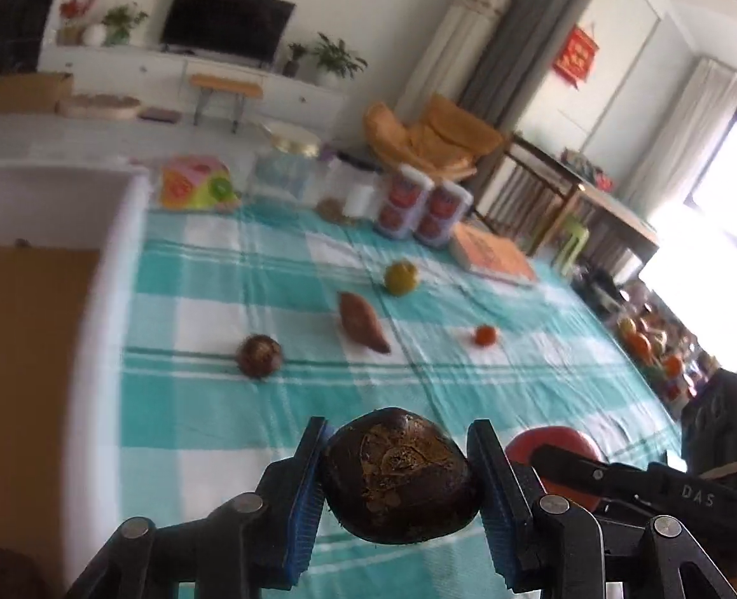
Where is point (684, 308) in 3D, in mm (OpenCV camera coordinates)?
(2615, 25, 2492)

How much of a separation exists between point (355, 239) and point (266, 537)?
22.71 inches

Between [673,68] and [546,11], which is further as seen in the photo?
[673,68]

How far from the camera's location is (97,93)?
1921 mm

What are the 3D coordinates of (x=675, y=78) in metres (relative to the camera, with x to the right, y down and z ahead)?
(2.668, -2.077, 2.290)

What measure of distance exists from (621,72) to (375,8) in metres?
1.936

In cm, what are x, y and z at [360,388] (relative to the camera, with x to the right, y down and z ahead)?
(-0.8, 8.8, 38.2)

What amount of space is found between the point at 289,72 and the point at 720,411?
9.661ft

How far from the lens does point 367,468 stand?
0.269ft

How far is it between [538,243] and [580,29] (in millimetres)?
1592

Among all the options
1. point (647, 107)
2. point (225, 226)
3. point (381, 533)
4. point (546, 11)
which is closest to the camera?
point (381, 533)

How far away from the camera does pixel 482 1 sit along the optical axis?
2120mm

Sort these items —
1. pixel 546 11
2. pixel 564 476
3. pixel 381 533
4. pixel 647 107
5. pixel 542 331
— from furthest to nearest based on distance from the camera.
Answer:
pixel 647 107 → pixel 546 11 → pixel 542 331 → pixel 564 476 → pixel 381 533

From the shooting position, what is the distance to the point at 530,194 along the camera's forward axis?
7.712 ft

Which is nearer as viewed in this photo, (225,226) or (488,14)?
(225,226)

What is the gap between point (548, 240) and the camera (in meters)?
2.152

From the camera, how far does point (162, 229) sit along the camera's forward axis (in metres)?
0.447

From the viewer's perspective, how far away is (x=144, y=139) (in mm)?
1776

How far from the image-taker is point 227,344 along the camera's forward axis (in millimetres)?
358

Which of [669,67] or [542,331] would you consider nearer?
[542,331]

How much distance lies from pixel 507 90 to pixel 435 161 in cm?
94.4

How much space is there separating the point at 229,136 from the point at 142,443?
93.39 inches

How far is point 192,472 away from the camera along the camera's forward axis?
0.247 meters
